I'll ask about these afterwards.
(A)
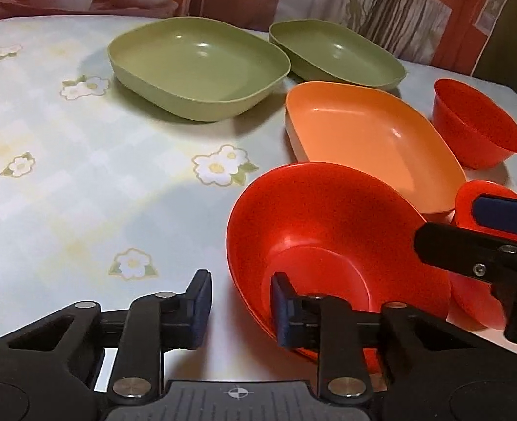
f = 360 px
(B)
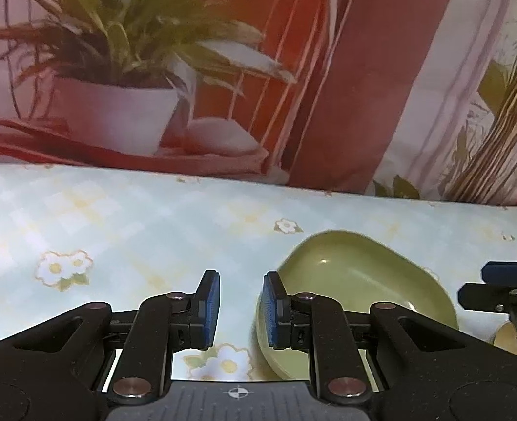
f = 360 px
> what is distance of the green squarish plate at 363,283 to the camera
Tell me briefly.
Looks like 0.286 meters.
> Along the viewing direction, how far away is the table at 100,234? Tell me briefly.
Maybe 0.278 meters.
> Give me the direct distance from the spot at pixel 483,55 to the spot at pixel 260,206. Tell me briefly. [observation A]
My estimate is 0.622 meters.
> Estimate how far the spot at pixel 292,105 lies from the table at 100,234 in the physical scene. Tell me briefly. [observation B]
0.241 meters
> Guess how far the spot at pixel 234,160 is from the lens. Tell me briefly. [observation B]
It's about 0.432 meters away.
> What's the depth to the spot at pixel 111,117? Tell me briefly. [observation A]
Close to 0.263 meters.
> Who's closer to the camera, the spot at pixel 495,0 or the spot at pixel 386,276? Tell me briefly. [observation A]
The spot at pixel 386,276 is nearer the lens.
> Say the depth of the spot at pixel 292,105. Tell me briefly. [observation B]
0.389 meters, roughly.
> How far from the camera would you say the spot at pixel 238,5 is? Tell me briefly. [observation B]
The spot at pixel 238,5 sits about 0.303 meters away.
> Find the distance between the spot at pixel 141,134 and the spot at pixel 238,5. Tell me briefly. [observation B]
It's about 0.176 meters.
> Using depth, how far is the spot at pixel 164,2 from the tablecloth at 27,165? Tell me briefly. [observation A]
They're about 0.371 meters apart.
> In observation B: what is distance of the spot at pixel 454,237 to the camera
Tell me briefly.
0.374 meters.
